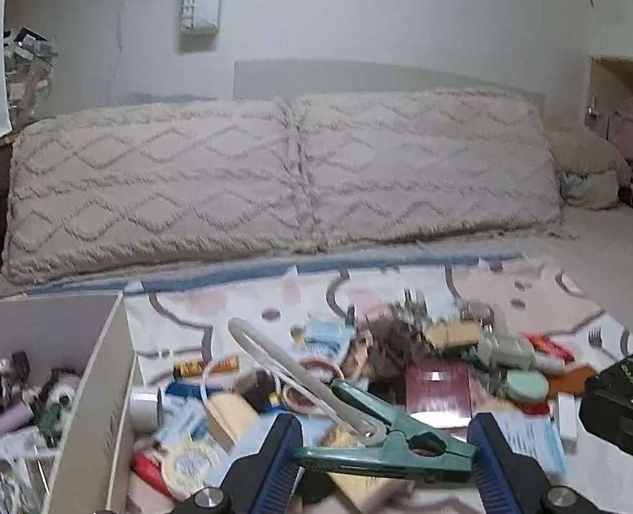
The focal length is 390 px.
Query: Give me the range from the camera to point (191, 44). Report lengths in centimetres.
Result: 106.1
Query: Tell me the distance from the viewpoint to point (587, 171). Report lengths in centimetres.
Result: 104.5
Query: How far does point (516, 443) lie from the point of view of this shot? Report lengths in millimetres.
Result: 259
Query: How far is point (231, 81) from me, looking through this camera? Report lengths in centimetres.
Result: 113.4
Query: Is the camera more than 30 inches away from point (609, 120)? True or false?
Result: True.
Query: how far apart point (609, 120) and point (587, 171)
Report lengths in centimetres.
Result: 39.4
